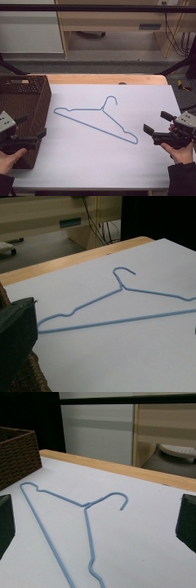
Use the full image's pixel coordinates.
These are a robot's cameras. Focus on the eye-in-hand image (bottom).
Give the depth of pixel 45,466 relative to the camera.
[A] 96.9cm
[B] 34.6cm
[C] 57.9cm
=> C
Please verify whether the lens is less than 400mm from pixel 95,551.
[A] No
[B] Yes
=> B
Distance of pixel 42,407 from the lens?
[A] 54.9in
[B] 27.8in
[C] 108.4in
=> A
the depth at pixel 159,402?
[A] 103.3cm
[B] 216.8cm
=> A
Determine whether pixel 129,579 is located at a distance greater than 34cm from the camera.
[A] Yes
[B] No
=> B
